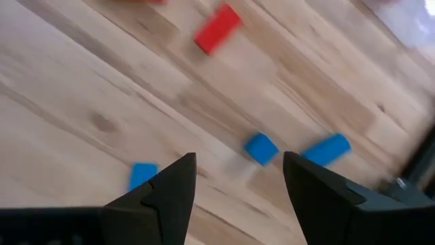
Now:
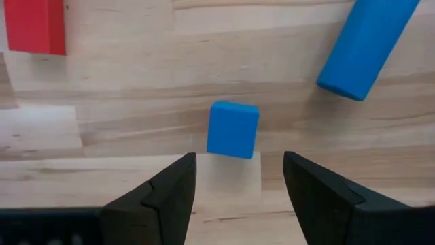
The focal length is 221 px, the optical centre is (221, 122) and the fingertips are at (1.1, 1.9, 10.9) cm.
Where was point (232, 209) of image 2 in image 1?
[225, 186]
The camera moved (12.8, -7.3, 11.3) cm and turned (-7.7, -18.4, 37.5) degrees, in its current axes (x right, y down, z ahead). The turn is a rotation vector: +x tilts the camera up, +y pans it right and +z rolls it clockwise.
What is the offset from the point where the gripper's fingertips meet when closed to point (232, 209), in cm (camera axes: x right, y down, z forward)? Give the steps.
Match in image 1: (225, 186)
Lens distortion: small
Corrected for the turn = (225, 186) rotated by (7.7, 18.4, -37.5) degrees = (325, 121)
Shift in x = 325 - 232 = 93 px
Pixels from centre = 325 - 221 = 104 px
Depth = (focal length * move right - pixels from centre * move ahead) / shift = (221 * 12.8 - 104 * 11.3) / 93 = (2828.8 - 1175.2) / 93 = 1653.6 / 93 = 17.8 cm
Right of the camera = (x - centre x) * depth / focal length = (232 - 221) * 17.8 / 221 = 0.9 cm
Down from the camera = (y - centre y) * depth / focal length = (209 - 122) * 17.8 / 221 = 7.0 cm
Offset = (right, down, depth) - fingertips = (0.9, 7.0, 17.8) - (1.1, 1.9, 10.9) = (-0.2, 5.1, 6.9) cm
If I closed now, would that point be between the fingertips? no
